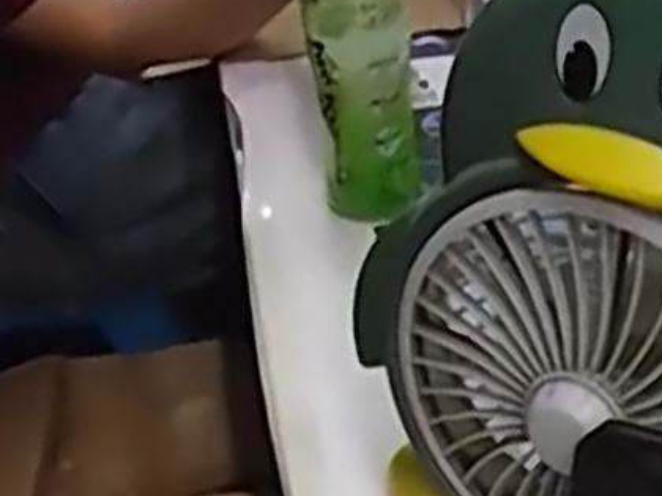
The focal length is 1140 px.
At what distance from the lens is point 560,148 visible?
39.3 cm

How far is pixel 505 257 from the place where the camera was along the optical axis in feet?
1.393

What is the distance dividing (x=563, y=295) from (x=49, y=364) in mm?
937

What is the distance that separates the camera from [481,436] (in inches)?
18.85

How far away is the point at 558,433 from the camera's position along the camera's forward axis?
424 millimetres

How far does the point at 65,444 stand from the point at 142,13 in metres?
0.469

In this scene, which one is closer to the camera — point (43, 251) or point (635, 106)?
point (635, 106)

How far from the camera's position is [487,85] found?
417 millimetres

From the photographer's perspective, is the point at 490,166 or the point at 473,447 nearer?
the point at 490,166

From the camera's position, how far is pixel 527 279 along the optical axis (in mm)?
423

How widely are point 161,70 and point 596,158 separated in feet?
2.198

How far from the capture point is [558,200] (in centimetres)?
40.5

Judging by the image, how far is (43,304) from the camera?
1.212 meters

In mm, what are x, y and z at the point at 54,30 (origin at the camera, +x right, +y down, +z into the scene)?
(-221, -176, 999)

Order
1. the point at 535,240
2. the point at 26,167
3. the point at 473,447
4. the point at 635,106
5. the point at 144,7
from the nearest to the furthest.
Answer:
the point at 635,106, the point at 535,240, the point at 473,447, the point at 144,7, the point at 26,167

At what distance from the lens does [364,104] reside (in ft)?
2.381

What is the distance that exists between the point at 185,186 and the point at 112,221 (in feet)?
0.255

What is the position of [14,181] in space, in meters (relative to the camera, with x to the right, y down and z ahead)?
(-0.303, -0.063, 1.192)

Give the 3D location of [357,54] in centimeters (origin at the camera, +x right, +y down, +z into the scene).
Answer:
(1.7, -11.7, 70.5)

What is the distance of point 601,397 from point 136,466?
873 millimetres

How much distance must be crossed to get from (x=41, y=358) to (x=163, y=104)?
0.321m

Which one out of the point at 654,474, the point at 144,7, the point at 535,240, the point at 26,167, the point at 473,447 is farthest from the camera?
the point at 26,167

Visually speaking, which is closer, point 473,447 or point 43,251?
point 473,447
